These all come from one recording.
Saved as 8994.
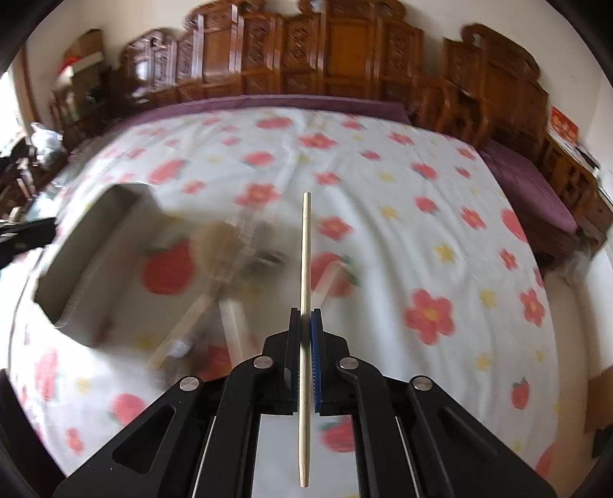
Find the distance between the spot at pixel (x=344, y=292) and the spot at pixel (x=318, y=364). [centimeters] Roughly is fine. 13 centimeters
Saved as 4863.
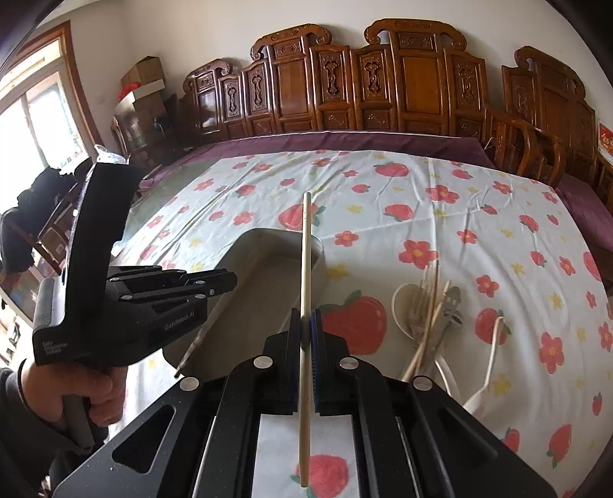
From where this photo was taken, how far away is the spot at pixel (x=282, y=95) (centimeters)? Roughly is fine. 113 centimeters
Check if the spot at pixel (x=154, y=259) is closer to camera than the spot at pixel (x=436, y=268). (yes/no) no
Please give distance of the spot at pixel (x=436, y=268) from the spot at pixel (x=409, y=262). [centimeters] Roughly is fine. 4 centimeters
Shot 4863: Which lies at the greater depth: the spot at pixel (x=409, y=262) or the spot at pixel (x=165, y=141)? the spot at pixel (x=165, y=141)
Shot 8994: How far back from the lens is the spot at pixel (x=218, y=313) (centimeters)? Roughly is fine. 20 centimeters
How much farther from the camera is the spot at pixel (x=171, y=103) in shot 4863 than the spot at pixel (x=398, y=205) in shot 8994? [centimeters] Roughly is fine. 116 centimeters
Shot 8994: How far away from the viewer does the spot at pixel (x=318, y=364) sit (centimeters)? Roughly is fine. 8 centimeters
